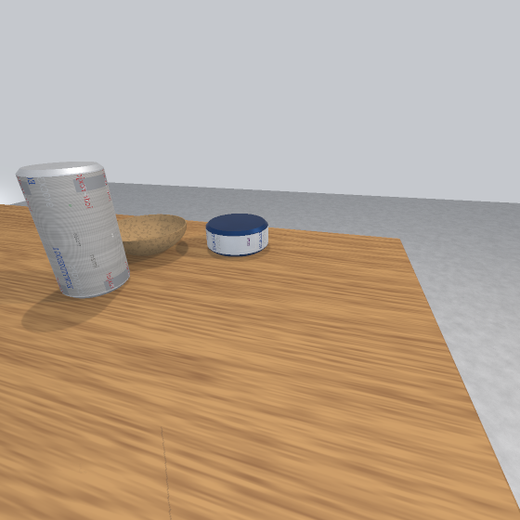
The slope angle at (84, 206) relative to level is 90°.
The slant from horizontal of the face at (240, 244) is 90°.
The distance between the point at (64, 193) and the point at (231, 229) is 17 centimeters.
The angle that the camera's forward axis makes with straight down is 64°.
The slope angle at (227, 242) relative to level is 90°.
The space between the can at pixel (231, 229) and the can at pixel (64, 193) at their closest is 10 centimeters.
